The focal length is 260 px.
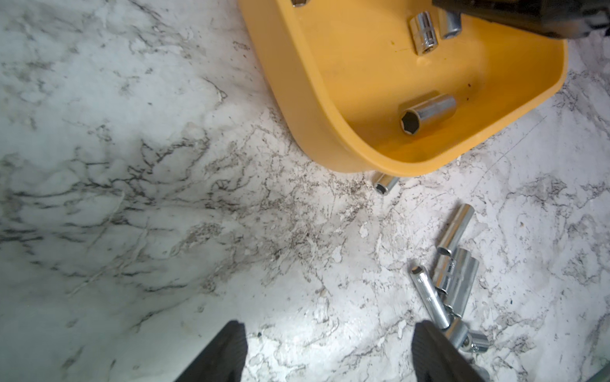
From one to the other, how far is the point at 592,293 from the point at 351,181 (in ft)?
1.206

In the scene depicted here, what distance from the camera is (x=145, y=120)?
13.0cm

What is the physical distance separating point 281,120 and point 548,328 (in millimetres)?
329

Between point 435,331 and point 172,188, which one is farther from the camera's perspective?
point 172,188

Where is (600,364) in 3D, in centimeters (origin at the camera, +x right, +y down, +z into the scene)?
(35.8, 19.6, 29.2)

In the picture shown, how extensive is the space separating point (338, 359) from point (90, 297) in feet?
0.426

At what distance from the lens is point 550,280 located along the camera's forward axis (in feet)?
0.857

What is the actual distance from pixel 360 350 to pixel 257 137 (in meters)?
0.139

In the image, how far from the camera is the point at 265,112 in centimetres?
15.4

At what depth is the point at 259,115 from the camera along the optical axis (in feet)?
0.500

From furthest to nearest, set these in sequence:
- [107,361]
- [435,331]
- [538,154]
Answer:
[538,154] > [107,361] > [435,331]

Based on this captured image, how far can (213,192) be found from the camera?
140 mm

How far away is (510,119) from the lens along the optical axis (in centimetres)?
14.2

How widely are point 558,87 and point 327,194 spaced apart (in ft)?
0.603

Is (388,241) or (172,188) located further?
(388,241)

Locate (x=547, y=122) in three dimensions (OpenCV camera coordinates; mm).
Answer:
(288, -76, 287)

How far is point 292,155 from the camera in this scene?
158mm

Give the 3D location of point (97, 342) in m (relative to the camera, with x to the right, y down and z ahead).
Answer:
(-0.086, 0.059, 0.117)

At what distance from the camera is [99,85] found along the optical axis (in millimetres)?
124

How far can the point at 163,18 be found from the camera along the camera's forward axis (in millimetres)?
137

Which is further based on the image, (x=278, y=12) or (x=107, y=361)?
(x=107, y=361)

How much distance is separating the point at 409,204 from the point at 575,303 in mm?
270

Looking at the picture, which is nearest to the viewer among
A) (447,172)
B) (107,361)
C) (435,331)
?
(435,331)
